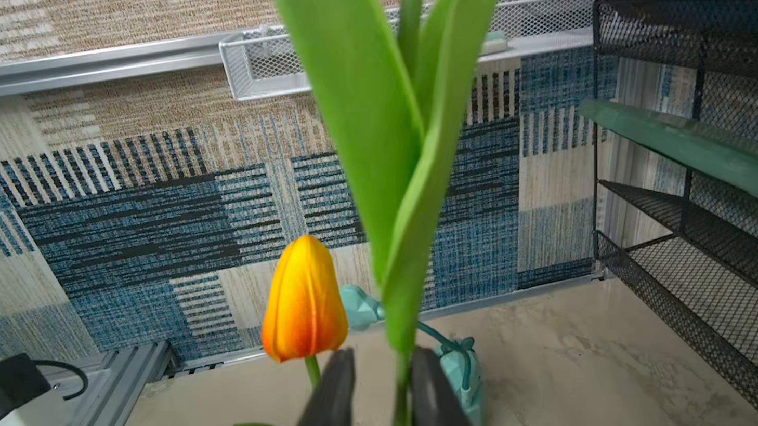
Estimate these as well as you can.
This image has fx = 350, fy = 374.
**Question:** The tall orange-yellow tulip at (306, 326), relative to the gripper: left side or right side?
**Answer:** Left.

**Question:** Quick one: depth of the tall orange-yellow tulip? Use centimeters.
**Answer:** 12.8 centimeters.

